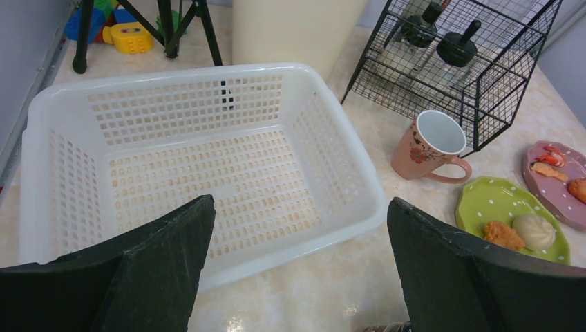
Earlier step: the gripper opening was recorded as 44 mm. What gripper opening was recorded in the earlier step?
44 mm.
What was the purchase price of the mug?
The price of the mug cannot be determined from the photo.
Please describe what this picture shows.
The picture shows an empty white perforated basket on a light surface, with a mug, a black wire rack holding dark items, plates of food-like items and colourful objects around it, and dark gripper fingers in the foreground.
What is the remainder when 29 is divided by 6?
The remainder is 5.
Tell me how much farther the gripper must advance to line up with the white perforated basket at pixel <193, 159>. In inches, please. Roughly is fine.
8 inches
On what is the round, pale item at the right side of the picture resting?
On the green plate.
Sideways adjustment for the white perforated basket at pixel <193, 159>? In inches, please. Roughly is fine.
Left: 6 inches
